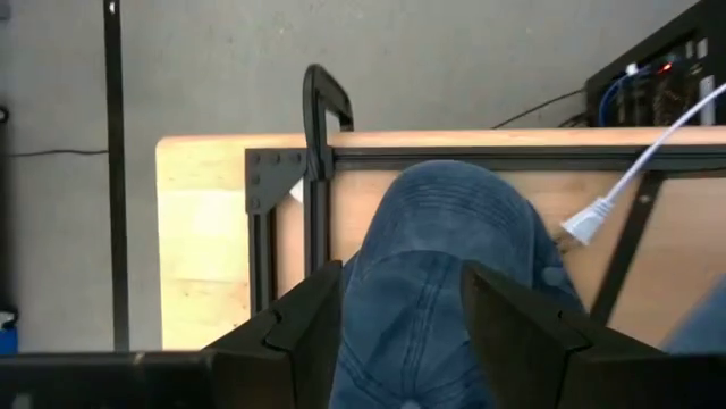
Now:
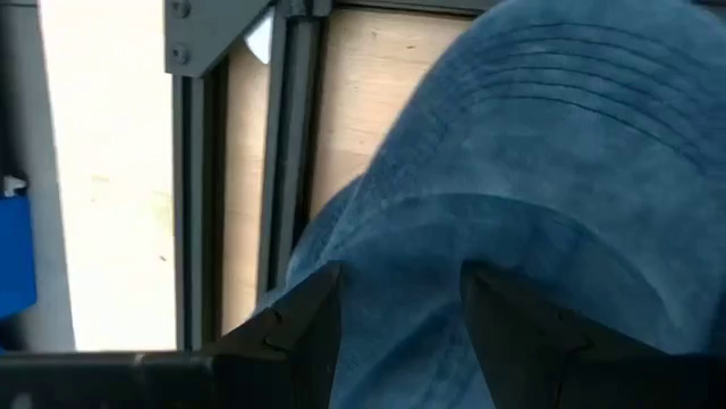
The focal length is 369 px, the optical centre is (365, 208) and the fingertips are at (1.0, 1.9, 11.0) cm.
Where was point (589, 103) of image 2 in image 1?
[448, 207]
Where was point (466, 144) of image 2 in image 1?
[404, 230]
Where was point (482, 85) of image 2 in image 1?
[407, 204]
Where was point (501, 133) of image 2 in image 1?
[417, 224]
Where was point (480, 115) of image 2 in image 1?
[408, 217]
